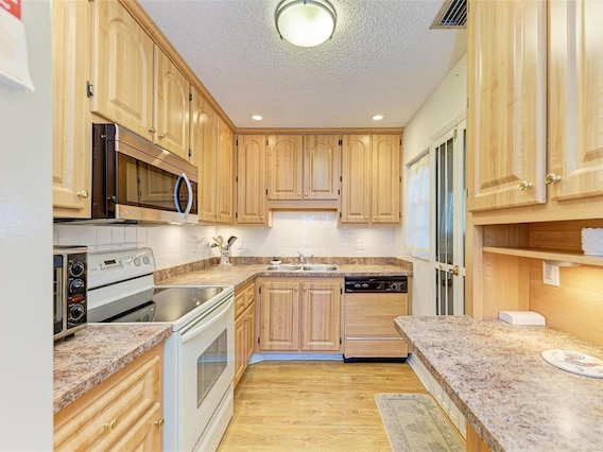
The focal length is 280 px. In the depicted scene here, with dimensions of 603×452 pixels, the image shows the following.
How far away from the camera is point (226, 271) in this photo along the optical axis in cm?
284

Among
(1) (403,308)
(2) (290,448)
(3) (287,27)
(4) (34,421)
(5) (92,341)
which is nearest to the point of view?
(4) (34,421)

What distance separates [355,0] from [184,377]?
197 centimetres

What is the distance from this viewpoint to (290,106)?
2.57 meters

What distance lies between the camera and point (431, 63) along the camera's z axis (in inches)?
72.7

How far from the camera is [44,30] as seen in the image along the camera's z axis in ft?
1.73

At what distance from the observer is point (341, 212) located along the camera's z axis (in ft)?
10.2

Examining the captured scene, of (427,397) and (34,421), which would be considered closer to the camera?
(34,421)

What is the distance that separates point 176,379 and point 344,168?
98.6 inches

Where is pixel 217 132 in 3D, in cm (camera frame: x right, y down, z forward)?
(-79, -89, 269)

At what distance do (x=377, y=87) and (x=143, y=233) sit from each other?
6.89 feet

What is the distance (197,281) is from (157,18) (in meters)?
1.71

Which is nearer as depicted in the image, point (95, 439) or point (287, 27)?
point (95, 439)

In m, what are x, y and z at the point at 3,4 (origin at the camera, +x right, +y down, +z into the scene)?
(-0.45, -0.34, 0.45)

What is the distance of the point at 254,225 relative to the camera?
10.5ft

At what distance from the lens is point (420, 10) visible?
1398mm

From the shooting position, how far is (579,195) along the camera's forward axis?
67 centimetres

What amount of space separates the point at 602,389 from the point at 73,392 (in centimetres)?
131

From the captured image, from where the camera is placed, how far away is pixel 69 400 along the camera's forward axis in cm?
74

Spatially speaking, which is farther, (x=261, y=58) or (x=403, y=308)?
(x=403, y=308)

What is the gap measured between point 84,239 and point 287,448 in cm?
170

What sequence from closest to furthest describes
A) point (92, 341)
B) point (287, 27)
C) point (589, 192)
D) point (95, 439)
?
1. point (589, 192)
2. point (95, 439)
3. point (92, 341)
4. point (287, 27)

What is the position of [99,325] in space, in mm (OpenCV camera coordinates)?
(-857, 422, 1229)
